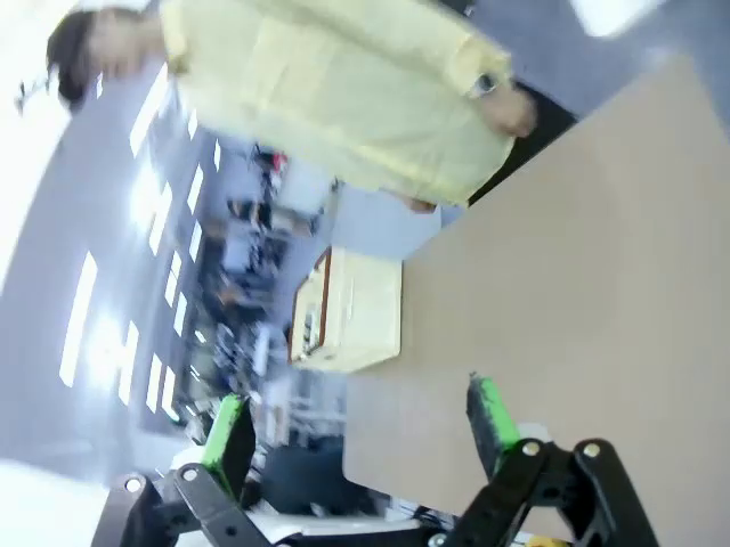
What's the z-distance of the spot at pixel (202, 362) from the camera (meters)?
4.835m
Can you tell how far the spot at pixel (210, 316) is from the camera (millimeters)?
5019mm
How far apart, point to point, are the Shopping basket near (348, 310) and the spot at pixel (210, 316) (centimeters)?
450.9cm
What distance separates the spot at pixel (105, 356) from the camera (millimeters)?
3315mm
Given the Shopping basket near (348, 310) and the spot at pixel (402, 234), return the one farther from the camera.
The spot at pixel (402, 234)
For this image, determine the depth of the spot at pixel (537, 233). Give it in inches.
24.1in
